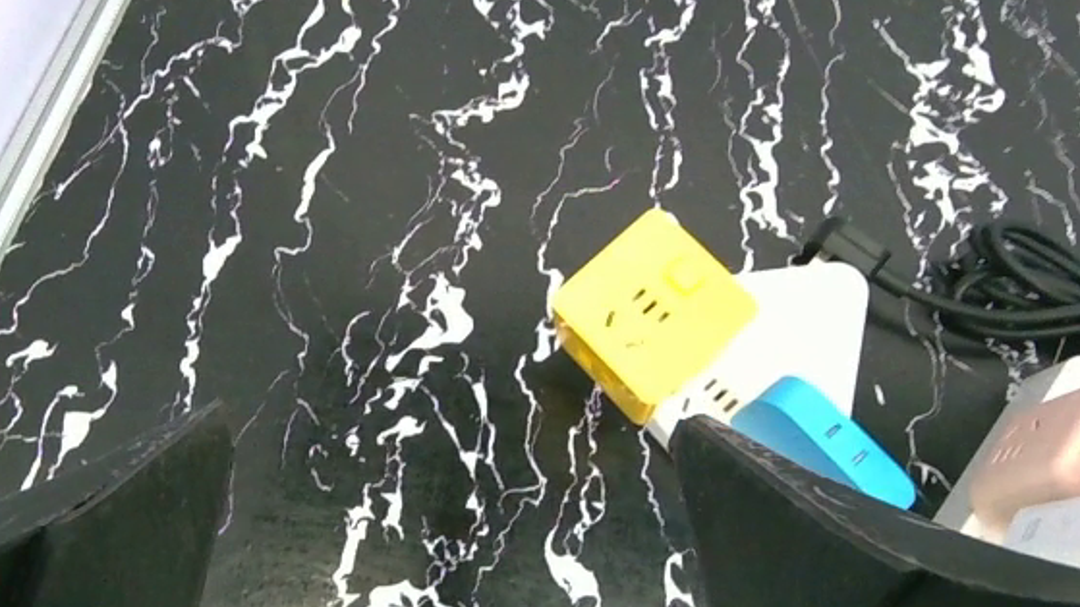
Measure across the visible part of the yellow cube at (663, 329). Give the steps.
Actual span ≈ 6.0 cm
Opposite edges: (596, 257), (703, 371)
Apparent span = sqrt((703 - 596)^2 + (371 - 257)^2) = 156 px
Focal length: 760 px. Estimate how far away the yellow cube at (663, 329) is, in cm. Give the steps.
Distance = focal length * actual span / apparent span = 760 * 6.0 / 156 = 29.2 cm
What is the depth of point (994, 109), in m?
0.447
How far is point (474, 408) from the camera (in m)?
0.367
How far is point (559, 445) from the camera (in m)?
0.361
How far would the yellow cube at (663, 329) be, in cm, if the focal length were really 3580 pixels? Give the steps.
Distance = focal length * actual span / apparent span = 3580 * 6.0 / 156 = 137.7 cm
